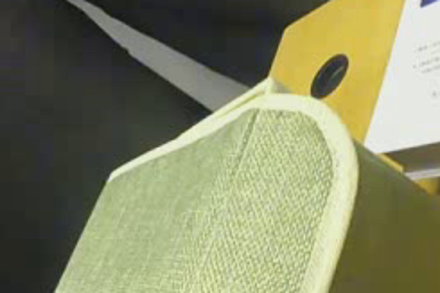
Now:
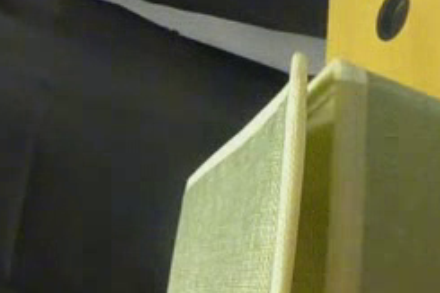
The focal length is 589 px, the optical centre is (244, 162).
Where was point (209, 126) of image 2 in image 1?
[128, 142]
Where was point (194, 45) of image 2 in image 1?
[138, 66]
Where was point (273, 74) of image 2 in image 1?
[201, 108]
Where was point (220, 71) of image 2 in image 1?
[154, 94]
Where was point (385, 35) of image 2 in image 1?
[317, 93]
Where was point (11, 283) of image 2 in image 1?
out of view
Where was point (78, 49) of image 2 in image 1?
[29, 40]
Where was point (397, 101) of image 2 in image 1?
moved
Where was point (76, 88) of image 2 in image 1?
[16, 76]
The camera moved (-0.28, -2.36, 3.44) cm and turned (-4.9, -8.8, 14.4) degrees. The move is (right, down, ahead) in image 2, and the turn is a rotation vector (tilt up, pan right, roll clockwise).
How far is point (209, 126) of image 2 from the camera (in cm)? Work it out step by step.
In image 1: (128, 142)
Lens distortion: too large to triangulate
Depth by eye ≈ 94.9 cm
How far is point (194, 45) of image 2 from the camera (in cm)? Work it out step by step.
In image 1: (138, 66)
Lens distortion: too large to triangulate
Depth by eye ≈ 99.9 cm
